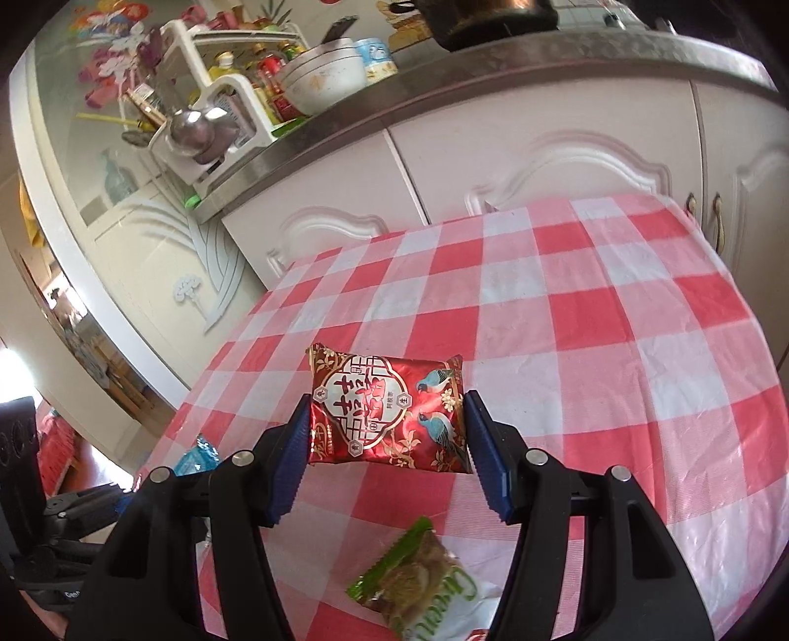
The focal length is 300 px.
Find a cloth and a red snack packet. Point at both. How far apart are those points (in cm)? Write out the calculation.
Cloth: pixel (604, 332), depth ≈ 15.8 cm
Red snack packet: pixel (376, 408), depth ≈ 10.9 cm
Difference in the image plane ≈ 14.4 cm
Depth difference = 15.8 - 10.9 = 4.9 cm
Distance = sqrt(difference in the image plane^2 + depth difference^2) = sqrt(14.4^2 + 4.9^2) = 15.2 cm
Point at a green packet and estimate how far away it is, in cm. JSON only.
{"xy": [414, 570], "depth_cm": 9.2}
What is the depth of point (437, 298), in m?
0.262
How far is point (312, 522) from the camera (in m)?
0.149
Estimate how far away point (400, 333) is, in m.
0.250
